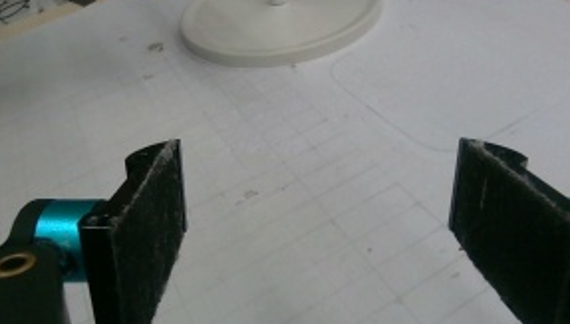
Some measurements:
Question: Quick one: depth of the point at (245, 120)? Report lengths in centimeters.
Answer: 33.2 centimetres.

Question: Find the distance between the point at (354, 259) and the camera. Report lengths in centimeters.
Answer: 23.4 centimetres.

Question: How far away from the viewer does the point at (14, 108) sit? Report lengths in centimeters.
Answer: 39.8 centimetres.

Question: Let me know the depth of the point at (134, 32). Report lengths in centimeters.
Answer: 47.1 centimetres.

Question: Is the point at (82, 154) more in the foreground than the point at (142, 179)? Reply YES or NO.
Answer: NO.

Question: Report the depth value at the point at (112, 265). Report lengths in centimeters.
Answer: 6.8 centimetres.

